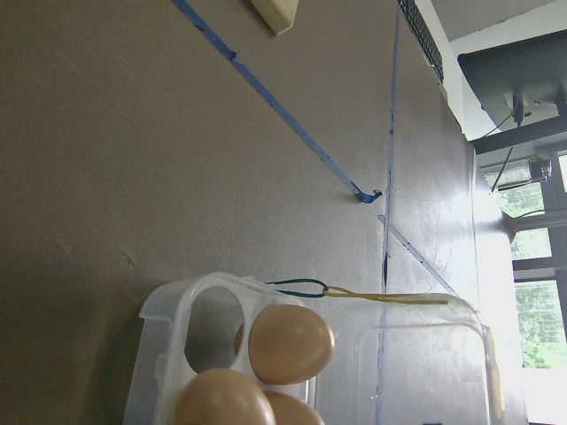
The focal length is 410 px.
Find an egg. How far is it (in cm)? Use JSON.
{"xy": [290, 340], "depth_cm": 21.8}
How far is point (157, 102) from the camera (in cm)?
23.5
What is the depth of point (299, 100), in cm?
36.5
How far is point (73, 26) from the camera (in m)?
0.200
